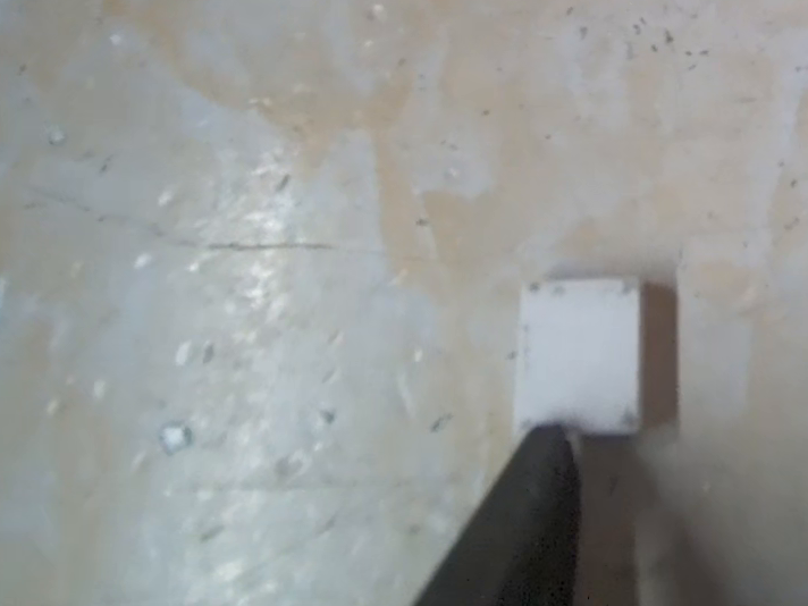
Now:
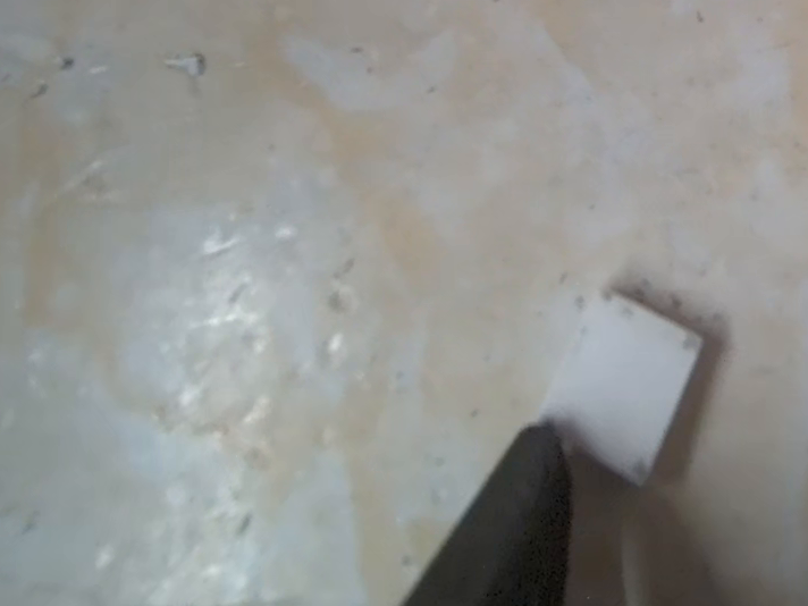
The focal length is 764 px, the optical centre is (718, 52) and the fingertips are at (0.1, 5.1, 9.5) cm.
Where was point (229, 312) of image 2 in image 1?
[277, 17]
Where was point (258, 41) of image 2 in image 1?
out of view
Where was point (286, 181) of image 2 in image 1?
out of view
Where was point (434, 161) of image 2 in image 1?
out of view
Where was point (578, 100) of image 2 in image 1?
out of view
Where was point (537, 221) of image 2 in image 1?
out of view
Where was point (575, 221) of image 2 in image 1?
out of view
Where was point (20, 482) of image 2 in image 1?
[98, 133]
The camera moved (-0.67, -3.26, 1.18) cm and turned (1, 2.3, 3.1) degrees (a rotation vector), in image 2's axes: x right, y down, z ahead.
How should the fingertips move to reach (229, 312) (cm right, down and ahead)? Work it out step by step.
Same point in image 1: (277, 17)
Lens distortion: small
With the camera's turn undone = (277, 17) rotated by (-1, -2.3, -3.1) degrees = (234, 55)
Parallax in y = 55 - 312 = -257 px
Pixels from centre = 55 - 52 = 3 px
Depth = (focal length × move down - pixels from centre × move ahead) / parallax = (764 × (-3.26) - 3 × 1.18) / (-257) = (-2490.64 - 3.54) / (-257) = -2494.18 / (-257) = 9.7 cm
Right of the camera ≈ -6.2 cm
Down from the camera ≈ 3.1 cm
From the fingertips = (right, down, depth) - fingertips = (-6.2, 3.1, 9.7) - (0.1, 5.1, 9.5) = (-6.3, -2.0, 0.2) cm
Between the fingers? no
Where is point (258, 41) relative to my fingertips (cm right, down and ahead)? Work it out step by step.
Same point in image 1: out of view, so can't triangulate
Estimated depth ≈ 11.8 cm
Right of the camera = (x - centre x) × depth / focal length = (258 - 718) × 11.8 / 764 = -7.1 cm
Down from the camera = (y - centre y) × depth / focal length = (41 - 52) × 11.8 / 764 = -0.2 cm
From the fingertips = (right, down, depth) - fingertips = (-7.1, -0.2, 11.8) - (0.1, 5.1, 9.5) = (-7.2, -5.3, 2.3) cm
Between the fingers? no
